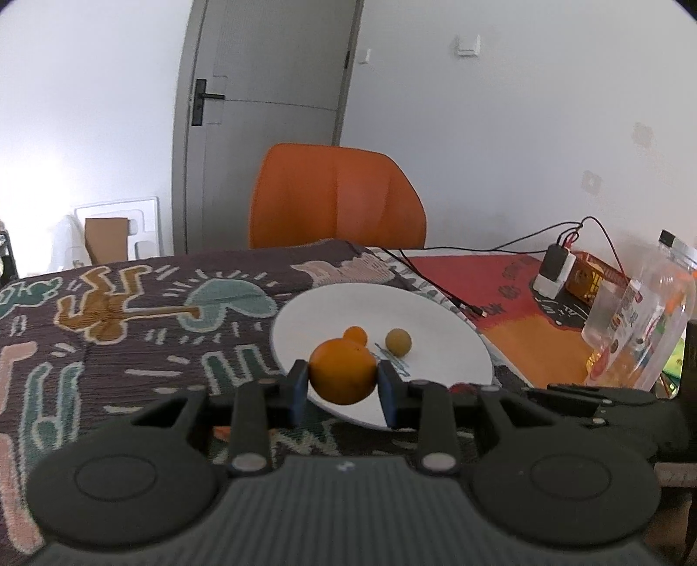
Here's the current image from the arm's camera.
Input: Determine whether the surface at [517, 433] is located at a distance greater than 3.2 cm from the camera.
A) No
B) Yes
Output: B
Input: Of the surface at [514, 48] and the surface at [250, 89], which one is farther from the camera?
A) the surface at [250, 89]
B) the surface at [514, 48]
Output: A
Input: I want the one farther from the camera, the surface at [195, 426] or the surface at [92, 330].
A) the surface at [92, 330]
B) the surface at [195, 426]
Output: A
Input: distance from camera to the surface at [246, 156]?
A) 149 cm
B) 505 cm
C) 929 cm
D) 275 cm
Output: A
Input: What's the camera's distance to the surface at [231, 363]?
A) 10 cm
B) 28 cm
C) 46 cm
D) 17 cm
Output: B
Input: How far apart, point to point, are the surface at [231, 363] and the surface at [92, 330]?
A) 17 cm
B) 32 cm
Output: A
